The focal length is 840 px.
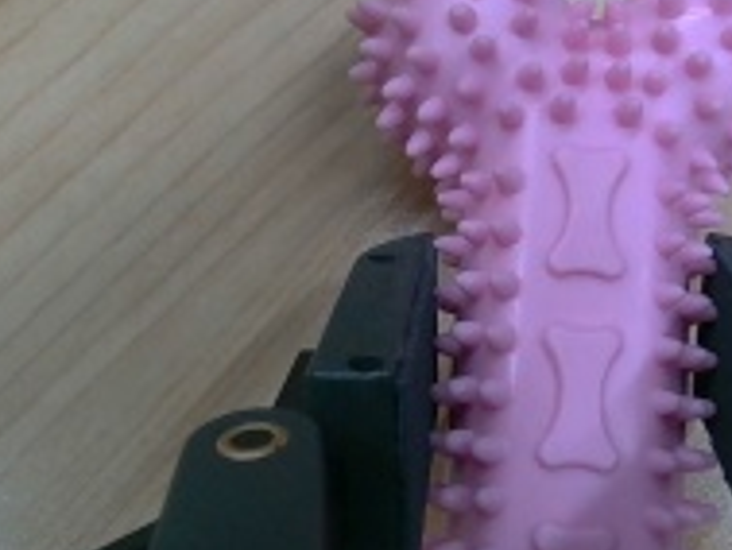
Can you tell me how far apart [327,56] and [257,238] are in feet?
0.098

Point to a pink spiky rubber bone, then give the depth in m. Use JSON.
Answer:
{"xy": [579, 315], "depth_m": 0.079}

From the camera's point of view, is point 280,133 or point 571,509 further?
point 280,133

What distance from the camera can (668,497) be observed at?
7.5cm

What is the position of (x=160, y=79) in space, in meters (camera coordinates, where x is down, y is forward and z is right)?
(-0.030, 0.132, -0.030)

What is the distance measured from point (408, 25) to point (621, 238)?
3.1 centimetres

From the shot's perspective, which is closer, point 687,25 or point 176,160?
point 687,25

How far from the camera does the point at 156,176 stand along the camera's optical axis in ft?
0.425

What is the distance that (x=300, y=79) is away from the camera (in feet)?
0.425

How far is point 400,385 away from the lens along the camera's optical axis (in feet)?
0.238

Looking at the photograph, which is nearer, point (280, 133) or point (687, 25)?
point (687, 25)

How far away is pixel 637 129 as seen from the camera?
0.266ft

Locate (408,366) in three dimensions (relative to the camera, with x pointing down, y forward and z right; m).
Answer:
(0.008, 0.075, 0.004)

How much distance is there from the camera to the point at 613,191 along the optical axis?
3.16 inches

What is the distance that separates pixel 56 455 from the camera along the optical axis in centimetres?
12.4

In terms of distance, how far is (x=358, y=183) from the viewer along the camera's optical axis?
12.5 centimetres

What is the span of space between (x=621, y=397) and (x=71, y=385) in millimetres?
81

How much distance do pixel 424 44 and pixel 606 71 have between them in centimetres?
1.9
